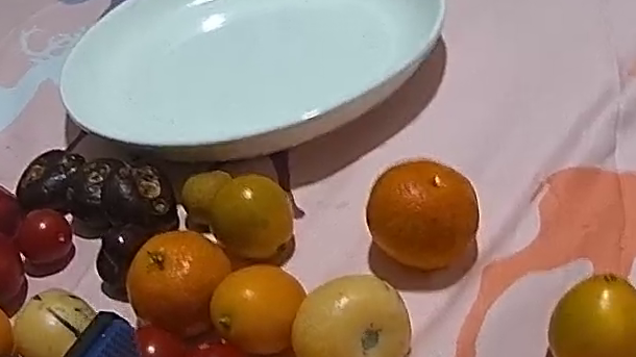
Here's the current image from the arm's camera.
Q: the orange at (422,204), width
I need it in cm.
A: 5 cm
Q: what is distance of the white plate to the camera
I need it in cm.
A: 44 cm
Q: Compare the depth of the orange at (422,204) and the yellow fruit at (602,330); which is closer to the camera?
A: the yellow fruit
